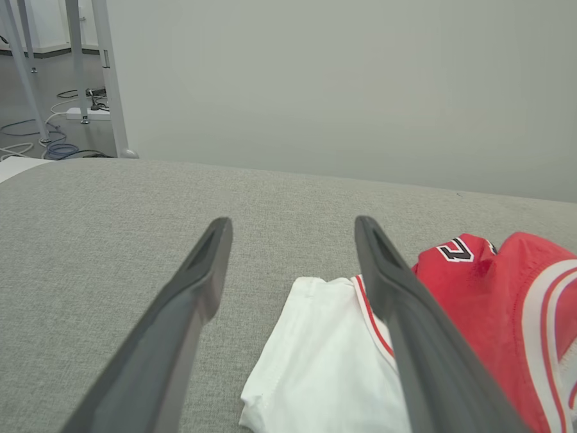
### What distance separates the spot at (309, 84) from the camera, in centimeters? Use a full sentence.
The distance from the camera to the spot at (309, 84) is 59.9cm.

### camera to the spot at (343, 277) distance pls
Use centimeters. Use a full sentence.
Along the camera's viewing axis, the spot at (343, 277) is 27.9cm out.

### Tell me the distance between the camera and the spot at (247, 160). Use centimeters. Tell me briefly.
Measured from the camera, the spot at (247, 160) is 70.0cm away.

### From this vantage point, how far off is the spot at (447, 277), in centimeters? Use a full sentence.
The estimated depth of the spot at (447, 277) from the camera is 24.0cm.

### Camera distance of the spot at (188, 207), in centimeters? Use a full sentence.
The distance between the lens and the spot at (188, 207) is 33.8cm.

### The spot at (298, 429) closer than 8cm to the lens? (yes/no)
No.

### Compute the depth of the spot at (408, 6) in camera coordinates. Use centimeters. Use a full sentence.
Seen from the camera, the spot at (408, 6) lies at a depth of 51.4cm.

